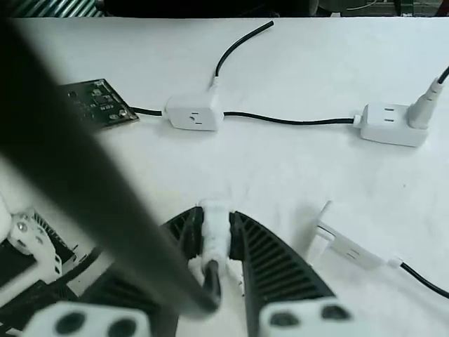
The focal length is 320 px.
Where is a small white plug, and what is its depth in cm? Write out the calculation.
Location: (195, 111)
Edge pixels: (165, 111), (219, 103)
Size in the image = sqrt((219 - 165)**2 + (111 - 103)**2) = 55 px
Actual size ~ 5.1 cm
Depth = focal length * actual size / size in the image = 320 * 5.1 / 55 = 29.7 cm
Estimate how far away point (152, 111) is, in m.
0.318
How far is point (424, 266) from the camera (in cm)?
21.3
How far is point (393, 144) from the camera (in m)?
0.263
